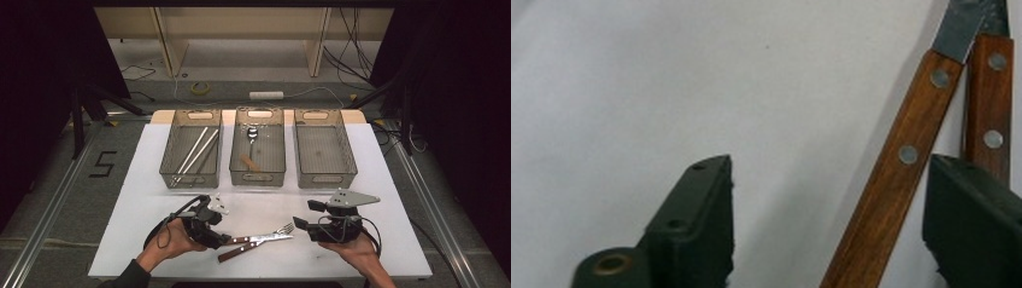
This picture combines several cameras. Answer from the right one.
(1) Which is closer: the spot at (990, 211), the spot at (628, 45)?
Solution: The spot at (990, 211)
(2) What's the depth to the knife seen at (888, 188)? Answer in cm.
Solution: About 13.4 cm
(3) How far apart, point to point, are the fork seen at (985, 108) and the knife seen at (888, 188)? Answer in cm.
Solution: About 4.2 cm
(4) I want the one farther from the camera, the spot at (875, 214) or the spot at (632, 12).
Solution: The spot at (632, 12)
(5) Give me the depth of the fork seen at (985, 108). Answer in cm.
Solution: About 13.5 cm
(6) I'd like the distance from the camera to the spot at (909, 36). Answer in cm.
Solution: About 15.0 cm
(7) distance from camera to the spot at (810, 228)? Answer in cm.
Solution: About 13.7 cm
